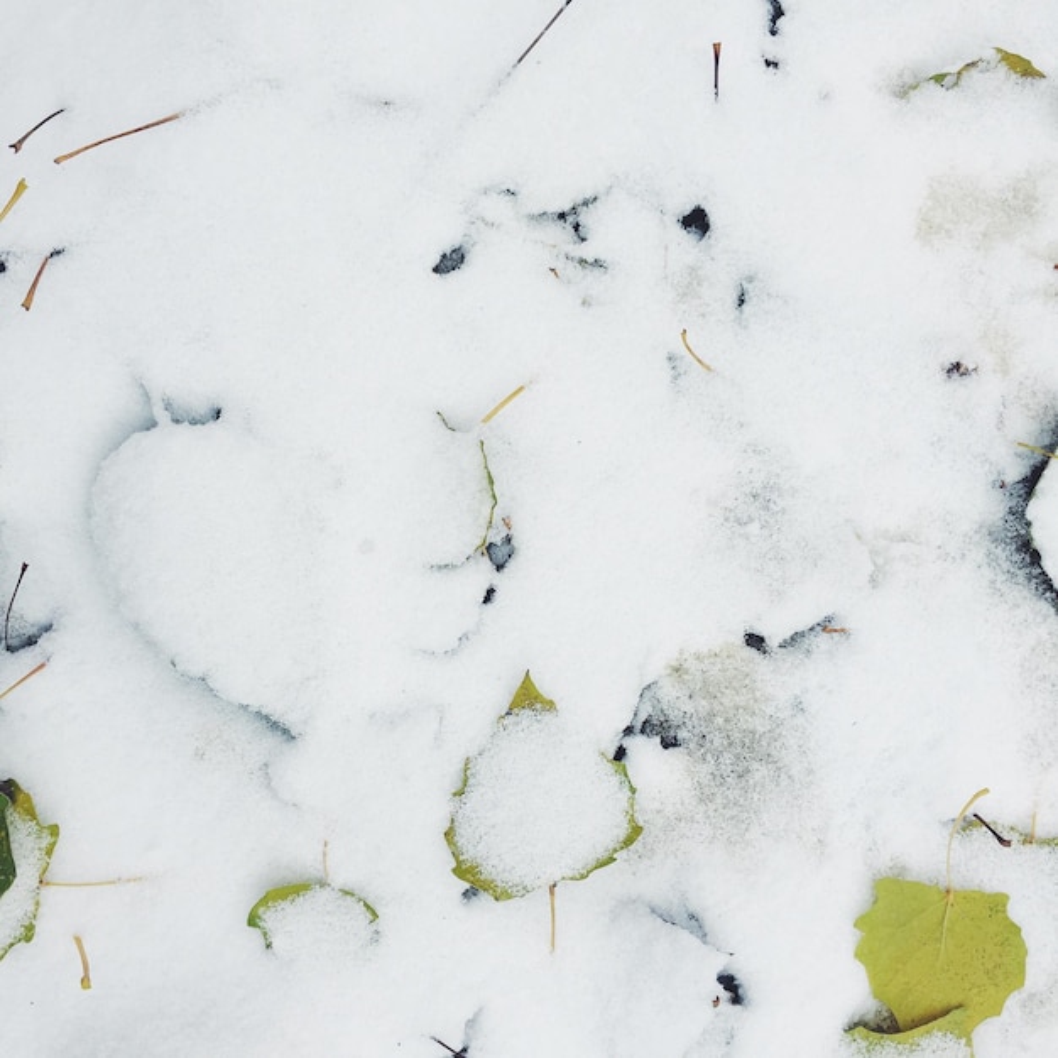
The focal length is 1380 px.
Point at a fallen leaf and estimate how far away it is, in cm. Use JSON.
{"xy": [940, 955], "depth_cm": 45.5}
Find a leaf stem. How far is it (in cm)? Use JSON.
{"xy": [954, 832], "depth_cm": 46.5}
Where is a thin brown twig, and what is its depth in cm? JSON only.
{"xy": [119, 136], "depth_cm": 45.6}
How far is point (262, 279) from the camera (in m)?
0.46
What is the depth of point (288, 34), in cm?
45.8
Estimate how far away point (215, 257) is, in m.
0.46
